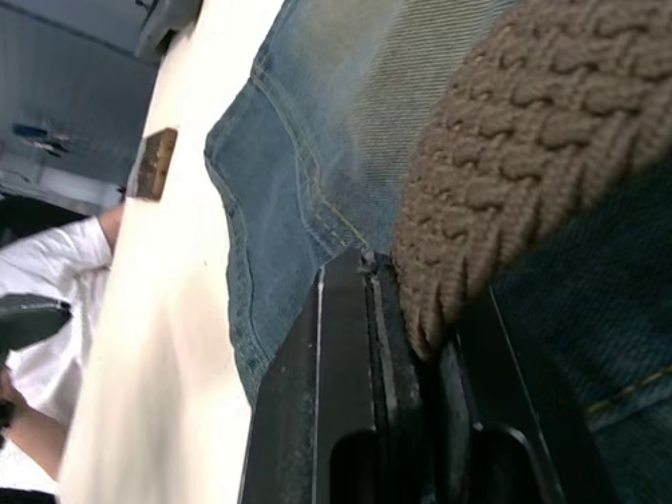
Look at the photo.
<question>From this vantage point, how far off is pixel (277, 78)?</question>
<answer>29.8 centimetres.</answer>
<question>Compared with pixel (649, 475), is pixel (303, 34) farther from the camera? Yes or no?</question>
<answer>Yes.</answer>
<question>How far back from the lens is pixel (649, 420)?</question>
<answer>8.3 centimetres.</answer>
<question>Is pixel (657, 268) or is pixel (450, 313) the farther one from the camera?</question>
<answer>Pixel (657, 268).</answer>
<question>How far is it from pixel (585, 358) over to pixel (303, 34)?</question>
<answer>23.9 centimetres.</answer>
